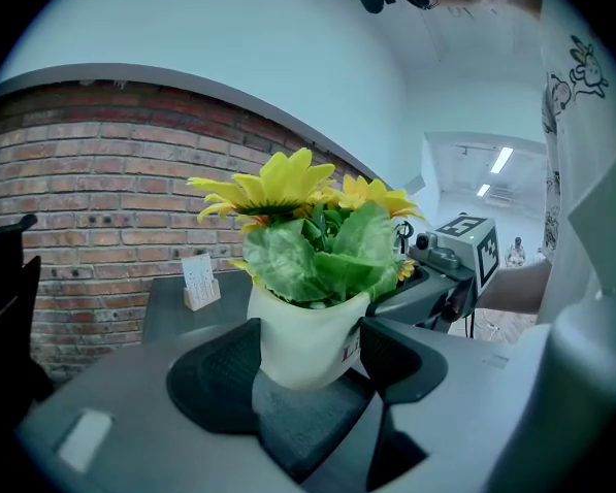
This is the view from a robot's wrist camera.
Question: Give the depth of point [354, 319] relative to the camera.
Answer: Its depth is about 80 mm.

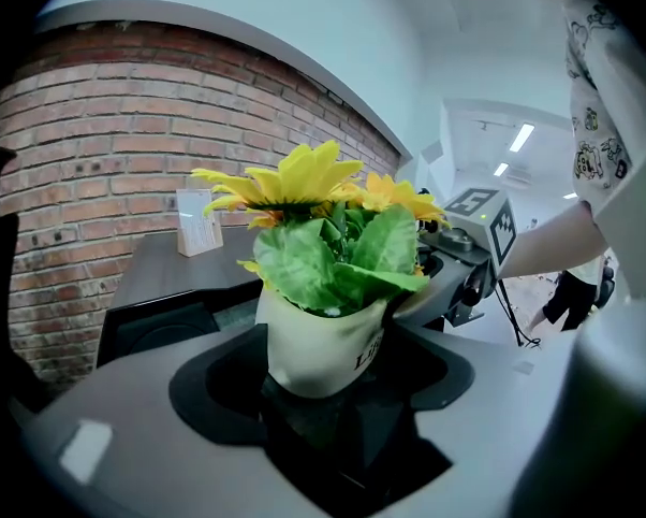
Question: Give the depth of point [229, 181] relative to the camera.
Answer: Its depth is about 63 mm.

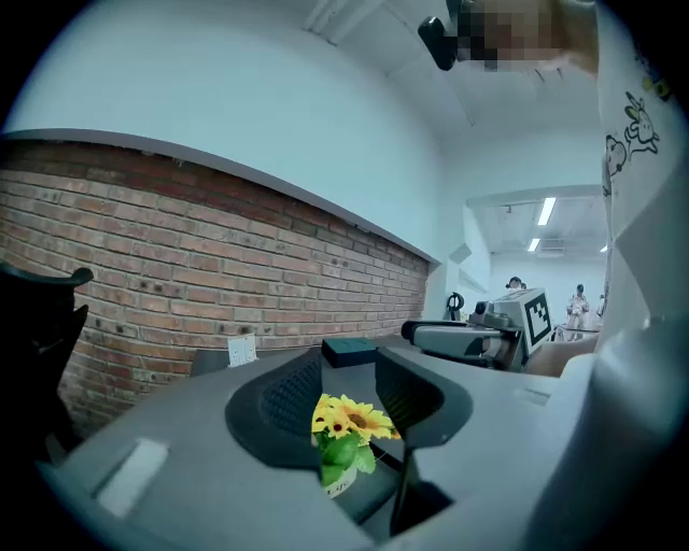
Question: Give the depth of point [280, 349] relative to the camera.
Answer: Its depth is about 688 mm.

